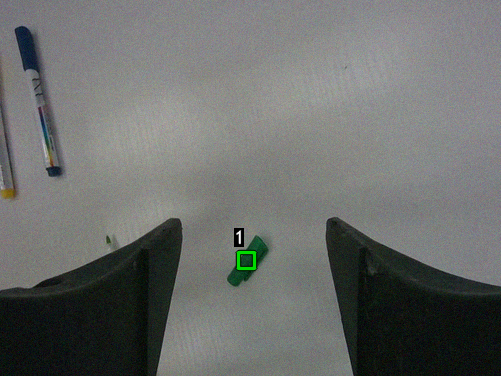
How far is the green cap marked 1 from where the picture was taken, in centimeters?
about 23.2 centimeters
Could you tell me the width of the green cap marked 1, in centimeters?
about 1.5 centimeters
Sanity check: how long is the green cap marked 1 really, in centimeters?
about 4.2 centimeters
